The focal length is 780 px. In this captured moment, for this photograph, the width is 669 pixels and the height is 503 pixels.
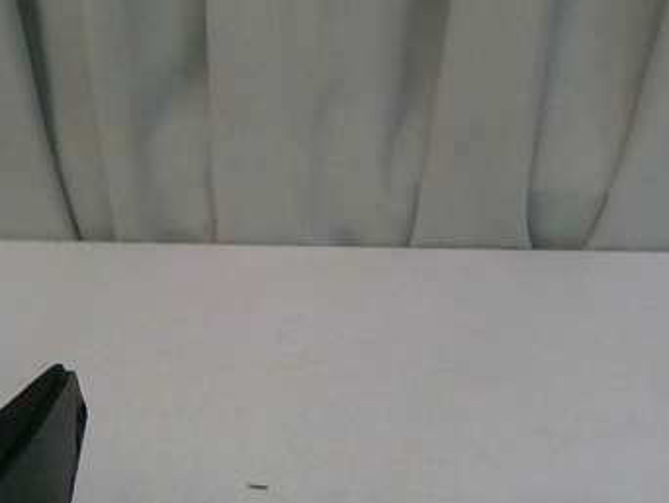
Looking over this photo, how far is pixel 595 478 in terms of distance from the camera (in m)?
0.425

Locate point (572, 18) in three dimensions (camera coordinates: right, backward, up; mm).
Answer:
(143, -468, 141)

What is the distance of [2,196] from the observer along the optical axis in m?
0.570

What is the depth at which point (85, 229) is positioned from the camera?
0.599 m

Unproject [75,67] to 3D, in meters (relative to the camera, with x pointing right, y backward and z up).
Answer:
(-0.173, -0.506, 0.123)

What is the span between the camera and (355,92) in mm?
502

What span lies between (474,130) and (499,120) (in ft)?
0.058

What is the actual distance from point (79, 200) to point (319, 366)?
9.13 inches

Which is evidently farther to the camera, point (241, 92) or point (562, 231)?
point (562, 231)

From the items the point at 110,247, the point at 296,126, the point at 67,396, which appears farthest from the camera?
the point at 110,247

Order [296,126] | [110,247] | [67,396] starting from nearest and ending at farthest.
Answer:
[67,396] < [296,126] < [110,247]

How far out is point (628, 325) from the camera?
0.528 metres

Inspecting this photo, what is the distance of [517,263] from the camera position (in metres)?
0.584

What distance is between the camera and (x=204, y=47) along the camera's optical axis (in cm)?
49.6

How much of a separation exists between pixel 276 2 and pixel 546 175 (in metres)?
0.224

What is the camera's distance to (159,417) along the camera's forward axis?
0.454m

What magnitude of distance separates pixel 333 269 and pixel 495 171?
0.136m

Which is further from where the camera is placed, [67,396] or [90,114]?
[90,114]

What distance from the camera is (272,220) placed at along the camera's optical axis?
579 millimetres

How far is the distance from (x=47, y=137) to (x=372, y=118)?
0.233 m

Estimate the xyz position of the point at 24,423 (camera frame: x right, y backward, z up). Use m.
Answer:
(-0.035, -0.087, -0.019)

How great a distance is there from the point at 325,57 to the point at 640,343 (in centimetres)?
27.3
